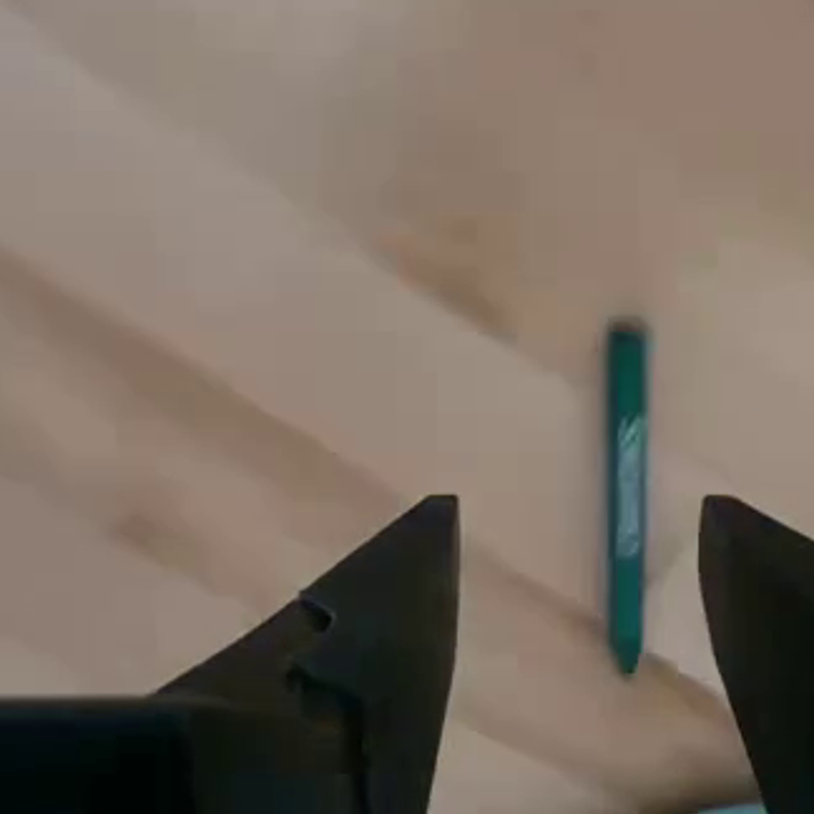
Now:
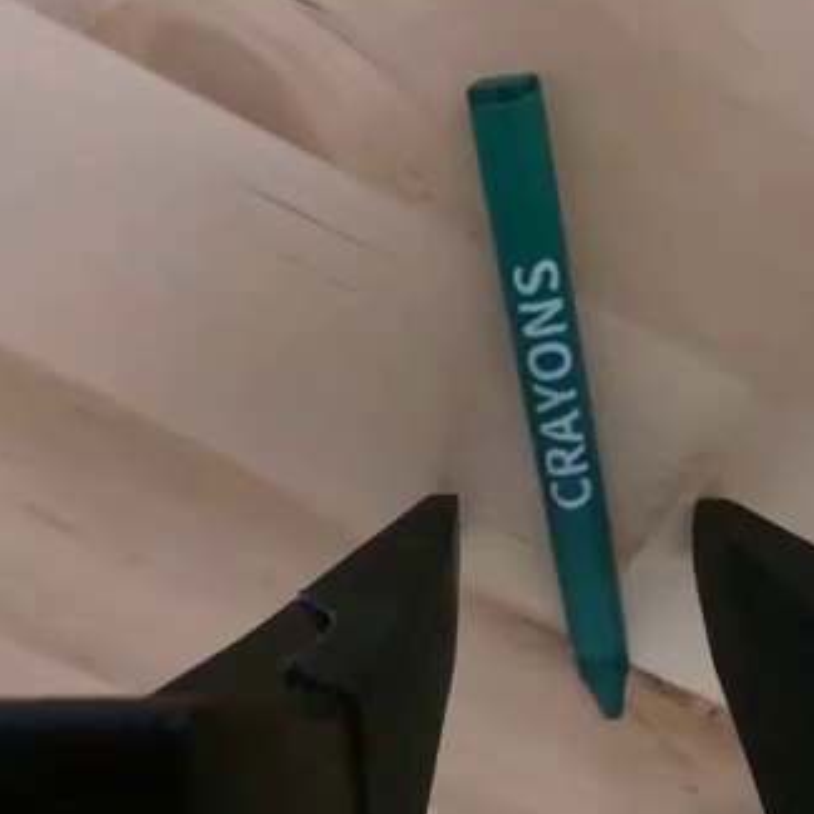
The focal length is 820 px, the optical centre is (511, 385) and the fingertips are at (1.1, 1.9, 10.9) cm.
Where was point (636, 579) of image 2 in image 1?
[658, 600]
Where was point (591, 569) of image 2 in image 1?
[629, 593]
